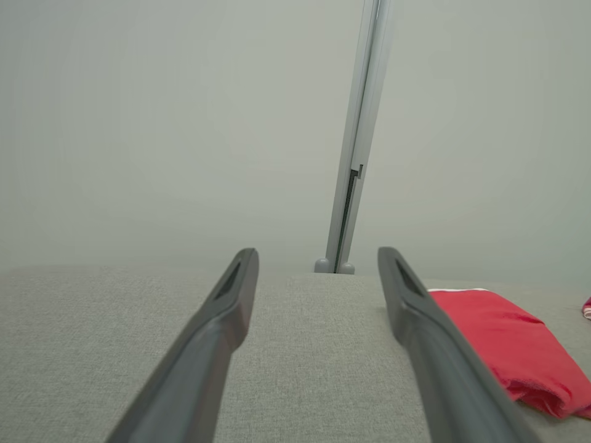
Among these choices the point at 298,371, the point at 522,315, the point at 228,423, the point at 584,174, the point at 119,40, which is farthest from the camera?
the point at 584,174

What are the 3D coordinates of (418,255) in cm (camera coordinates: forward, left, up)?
(81.1, -34.5, -9.3)

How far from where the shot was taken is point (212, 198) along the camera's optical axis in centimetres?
74.9

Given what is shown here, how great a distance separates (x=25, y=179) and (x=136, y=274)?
49.2 cm

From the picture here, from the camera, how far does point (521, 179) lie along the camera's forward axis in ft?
2.434

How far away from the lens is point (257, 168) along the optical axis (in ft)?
2.393

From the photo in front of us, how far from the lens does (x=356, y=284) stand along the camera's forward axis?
45.3cm

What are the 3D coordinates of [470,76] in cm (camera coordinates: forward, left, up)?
(66.1, -39.9, 33.2)

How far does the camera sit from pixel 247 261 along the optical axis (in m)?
0.097

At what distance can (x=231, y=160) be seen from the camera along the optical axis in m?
0.720

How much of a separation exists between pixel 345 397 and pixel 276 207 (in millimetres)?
553

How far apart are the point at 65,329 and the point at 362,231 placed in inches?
24.65

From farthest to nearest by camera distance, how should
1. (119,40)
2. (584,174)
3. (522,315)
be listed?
(584,174)
(119,40)
(522,315)

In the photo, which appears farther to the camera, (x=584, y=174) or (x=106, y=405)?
(x=584, y=174)

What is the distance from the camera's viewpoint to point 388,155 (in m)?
0.718

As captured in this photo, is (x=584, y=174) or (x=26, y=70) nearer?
(x=26, y=70)

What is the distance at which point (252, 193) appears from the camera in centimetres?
74.9

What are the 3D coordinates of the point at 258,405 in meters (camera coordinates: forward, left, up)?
(0.241, 0.030, -0.149)

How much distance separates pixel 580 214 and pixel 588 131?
0.236 m

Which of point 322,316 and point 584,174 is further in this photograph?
point 584,174

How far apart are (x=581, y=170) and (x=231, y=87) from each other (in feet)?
3.021

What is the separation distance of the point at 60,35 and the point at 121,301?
22.71 inches

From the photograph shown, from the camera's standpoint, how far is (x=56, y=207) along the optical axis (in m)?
0.737
